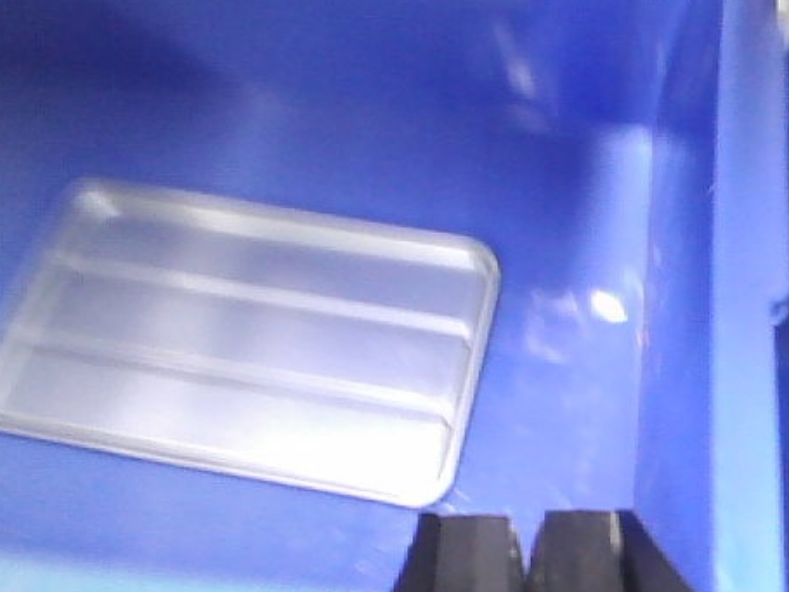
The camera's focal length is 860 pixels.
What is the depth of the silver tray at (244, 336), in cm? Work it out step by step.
Physical size ≈ 26.3 cm
Endpoints: (8, 293), (477, 380)
Apparent size = √((477 - 8)² + (380 - 293)²) = 477 px
Distance = focal length × physical size / apparent size = 860 × 26.3 / 477 = 47.4 cm
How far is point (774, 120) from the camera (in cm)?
29.2
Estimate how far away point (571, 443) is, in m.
0.425
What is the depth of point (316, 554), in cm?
39.8
